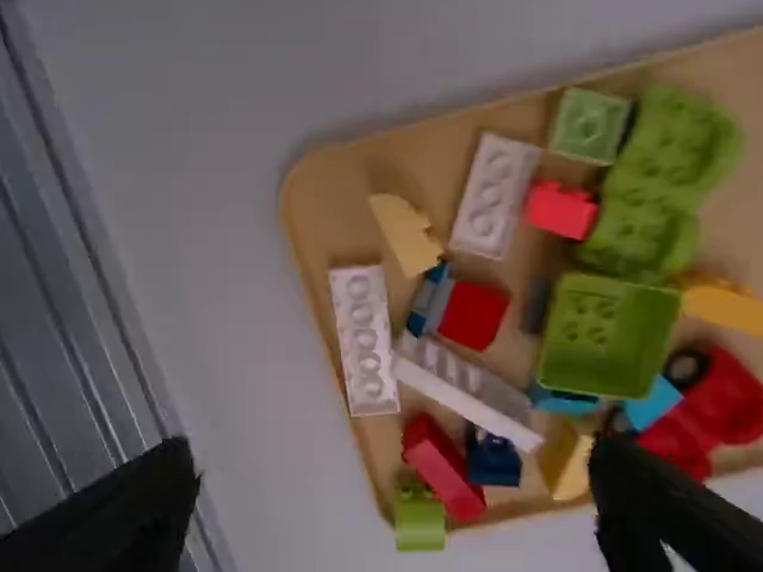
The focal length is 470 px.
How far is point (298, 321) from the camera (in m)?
0.30
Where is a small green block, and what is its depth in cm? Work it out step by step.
Position in the image: (420, 513)
Opposite edges: (395, 513), (445, 513)
Apparent span = 445 - 395 = 50 px
Real span ≈ 3.3 cm
Depth = focal length * real span / apparent span = 470 * 3.3 / 50 = 31.0 cm
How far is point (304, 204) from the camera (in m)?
0.28
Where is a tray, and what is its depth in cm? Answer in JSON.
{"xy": [417, 161], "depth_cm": 27.3}
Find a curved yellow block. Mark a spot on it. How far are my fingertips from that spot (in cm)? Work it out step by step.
Where the fingertips would meet: at (394, 459), depth ≈ 9.5 cm
Curved yellow block: at (403, 225), depth ≈ 25.4 cm
Forward = object depth - fingertip depth = 25.4 - 9.5 = 15.9 cm
Right of the fingertips ≈ 0.6 cm
Down from the fingertips ≈ -7.0 cm
Straight-line distance = sqrt(forward^2 + right^2 + down^2) = sqrt(15.9^2 + 0.6^2 + (-7.0)^2) = 17.4 cm
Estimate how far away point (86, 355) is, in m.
0.28
